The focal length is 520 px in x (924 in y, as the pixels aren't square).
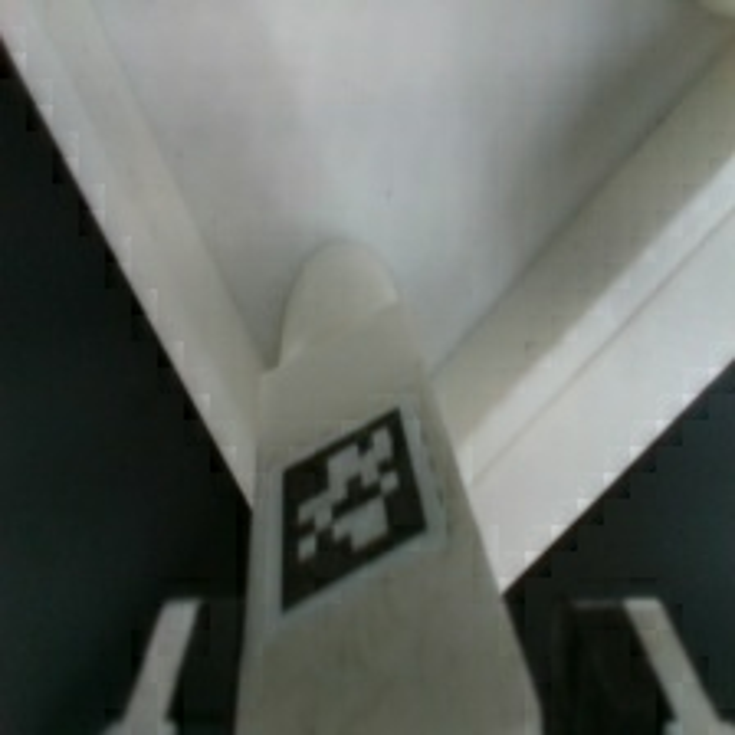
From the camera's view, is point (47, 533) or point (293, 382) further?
point (47, 533)

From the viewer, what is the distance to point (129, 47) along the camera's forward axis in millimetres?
115

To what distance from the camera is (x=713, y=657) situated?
18.3 cm

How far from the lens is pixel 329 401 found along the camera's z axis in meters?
0.090

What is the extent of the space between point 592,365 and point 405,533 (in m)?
0.068

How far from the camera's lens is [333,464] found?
80mm

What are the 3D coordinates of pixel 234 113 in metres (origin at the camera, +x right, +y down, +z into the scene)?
(-0.032, -0.033, 0.121)

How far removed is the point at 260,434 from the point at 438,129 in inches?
2.54

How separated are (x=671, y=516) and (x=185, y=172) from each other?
155 mm

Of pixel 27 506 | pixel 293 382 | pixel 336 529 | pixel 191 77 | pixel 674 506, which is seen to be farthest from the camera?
pixel 674 506

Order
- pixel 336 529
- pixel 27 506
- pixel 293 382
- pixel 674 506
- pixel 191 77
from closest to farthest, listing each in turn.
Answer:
pixel 336 529 → pixel 293 382 → pixel 191 77 → pixel 27 506 → pixel 674 506

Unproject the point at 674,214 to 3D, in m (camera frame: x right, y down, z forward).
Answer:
(0.065, -0.018, 0.113)

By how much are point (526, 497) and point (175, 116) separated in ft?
0.315

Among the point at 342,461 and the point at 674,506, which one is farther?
the point at 674,506

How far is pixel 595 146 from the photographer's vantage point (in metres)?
0.133

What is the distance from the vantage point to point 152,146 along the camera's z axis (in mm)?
117

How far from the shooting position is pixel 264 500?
0.265 feet

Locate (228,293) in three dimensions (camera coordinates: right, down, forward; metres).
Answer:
(-0.035, -0.009, 0.127)

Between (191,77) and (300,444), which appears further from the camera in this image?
(191,77)

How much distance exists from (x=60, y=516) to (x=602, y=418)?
0.463 feet

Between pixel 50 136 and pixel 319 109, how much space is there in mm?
62

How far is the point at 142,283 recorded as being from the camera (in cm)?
10.0

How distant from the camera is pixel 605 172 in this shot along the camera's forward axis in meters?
0.134
